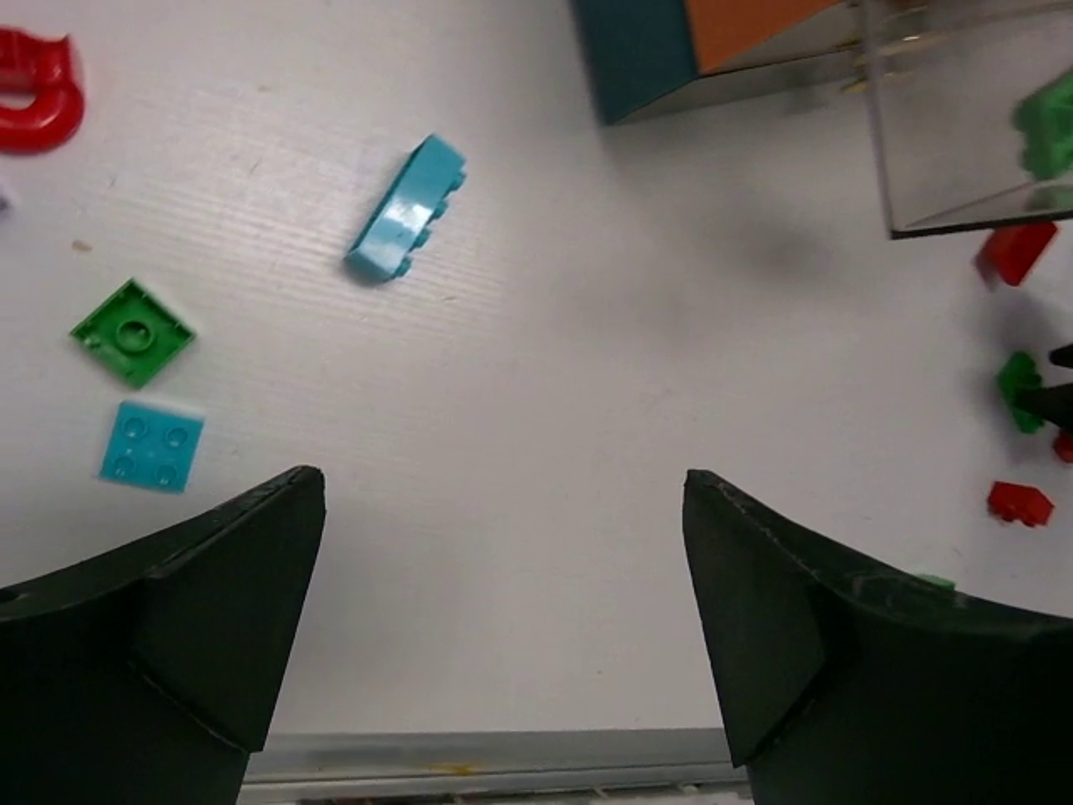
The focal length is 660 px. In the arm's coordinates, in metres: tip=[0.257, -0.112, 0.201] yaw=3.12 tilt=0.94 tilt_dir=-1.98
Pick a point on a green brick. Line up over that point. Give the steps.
Green brick: at (1045, 113)
Going straight down, the gripper lands at: (336, 427)
Offset right in the image ≈ 0.223 m
Offset up in the image ≈ 0.124 m
Image right, in the arm's axes = (cos(yaw), sin(yaw)) = (cos(3.12), sin(3.12)) = (-1.000, 0.022)
Image up, in the arm's axes = (-sin(yaw), cos(yaw)) = (-0.022, -1.000)
Move = offset right × image right + offset up × image up = 0.223 × (-1.000, 0.022) + 0.124 × (-0.022, -1.000) = (-0.226, -0.119) m
Goal = tip + move = (0.257, -0.112) + (-0.226, -0.119) = (0.031, -0.231) m
Distance to move = √((-0.226)² + (-0.119)²) = 0.255 m
Lined up before moving (within 0.02 m)? 0.255 ≥ 0.02, so no
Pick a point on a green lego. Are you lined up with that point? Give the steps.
Green lego: at (131, 334)
Going straight down, the gripper lands at: (336, 427)
Offset right in the image ≈ -0.084 m
Offset up in the image ≈ 0.041 m
Image right, in the arm's axes = (cos(yaw), sin(yaw)) = (cos(3.12), sin(3.12)) = (-1.000, 0.022)
Image up, in the arm's axes = (-sin(yaw), cos(yaw)) = (-0.022, -1.000)
Move = offset right × image right + offset up × image up = -0.084 × (-1.000, 0.022) + 0.041 × (-0.022, -1.000) = (0.083, -0.043) m
Goal = tip + move = (0.257, -0.112) + (0.083, -0.043) = (0.340, -0.155) m
Distance to move = √(0.083² + (-0.043)²) = 0.093 m
Lined up (within 0.02 m)? 0.093 ≥ 0.02, so no
